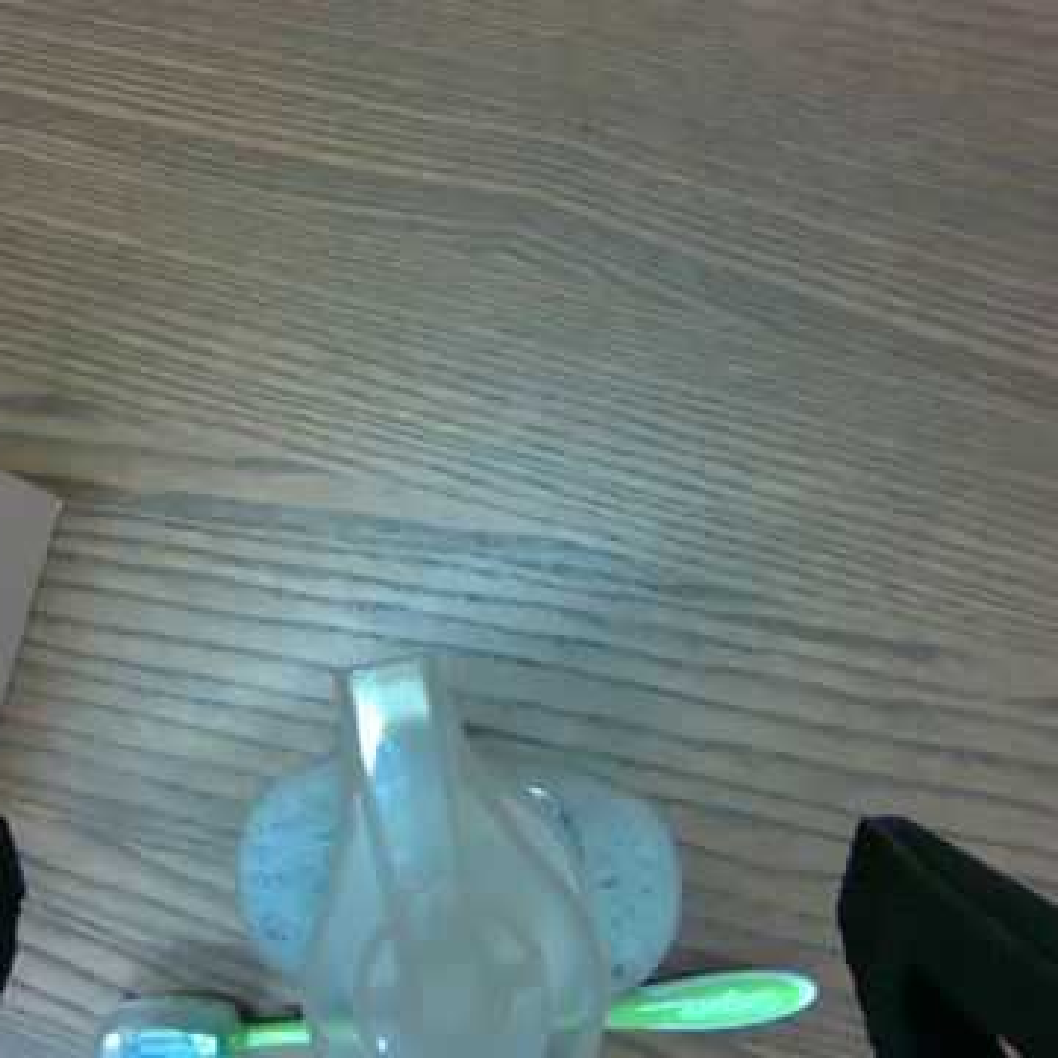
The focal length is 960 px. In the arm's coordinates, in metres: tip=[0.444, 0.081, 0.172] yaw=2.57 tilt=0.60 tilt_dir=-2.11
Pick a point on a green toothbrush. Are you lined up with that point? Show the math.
Green toothbrush: at (721, 1000)
Spot straight below the gripper: (429, 753)
Error right in the picture ~ 0.077 m
Error up in the picture ~ -0.063 m
Picture right, in the arm's axes = (cos(yaw), sin(yaw)) = (cos(2.57), sin(2.57)) = (-0.841, 0.541)
Picture up, in the arm's axes = (-sin(yaw), cos(yaw)) = (-0.541, -0.841)
Move = error right * picture right + error up * picture up = 0.077 * (-0.841, 0.541) + (-0.063) * (-0.541, -0.841) = (-0.031, 0.095) m
Target = tip + move = (0.444, 0.081) + (-0.031, 0.095) = (0.413, 0.176) m
Length of the move = sqrt((-0.031)**2 + 0.095**2) = 0.100 m
Lined up (within 0.02 m)? 0.100 >= 0.02, so no
